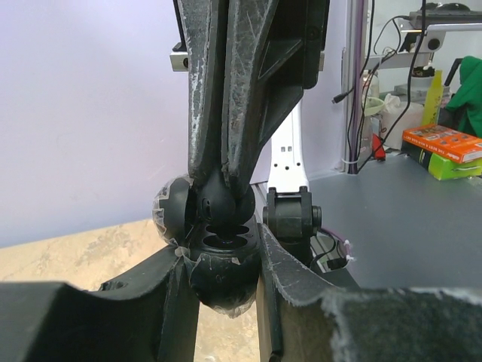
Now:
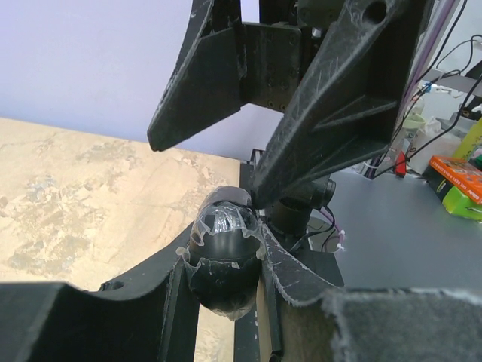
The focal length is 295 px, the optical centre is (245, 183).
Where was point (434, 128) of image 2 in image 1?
[394, 104]
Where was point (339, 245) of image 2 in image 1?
[348, 257]
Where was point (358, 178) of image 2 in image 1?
[344, 178]
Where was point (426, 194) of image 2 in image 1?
[411, 167]
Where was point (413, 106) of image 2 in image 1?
[368, 91]
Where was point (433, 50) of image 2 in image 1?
[363, 44]
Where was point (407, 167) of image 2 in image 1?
[385, 148]
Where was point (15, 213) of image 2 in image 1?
hidden
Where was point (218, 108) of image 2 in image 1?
moved
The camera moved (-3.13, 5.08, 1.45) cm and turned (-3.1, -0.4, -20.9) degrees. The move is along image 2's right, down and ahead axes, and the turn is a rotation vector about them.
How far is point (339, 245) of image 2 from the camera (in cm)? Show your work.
In image 1: (348, 257)
Lens distortion: small
With the camera's turn undone = (348, 257) rotated by (3.1, 0.4, 20.9) degrees = (319, 272)
Parallax in y = 272 - 245 = 27 px
Pixels from centre = 272 - 183 = 89 px
Depth = (focal length * move down - pixels from centre * move ahead) / parallax = (295 * 5.08 - 89 * 1.45) / 27 = (1498.6 - 129.05) / 27 = 1369.55 / 27 = 50.7 cm
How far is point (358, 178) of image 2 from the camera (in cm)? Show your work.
In image 1: (344, 178)
Lens distortion: small
With the camera's turn undone = (344, 178) rotated by (3.1, 0.4, 20.9) degrees = (344, 198)
Parallax in y = 198 - 178 = 20 px
Pixels from centre = 198 - 183 = 15 px
Depth = (focal length * move down - pixels from centre * move ahead) / parallax = (295 * 5.08 - 15 * 1.45) / 20 = (1498.6 - 21.75) / 20 = 1476.85 / 20 = 73.8 cm
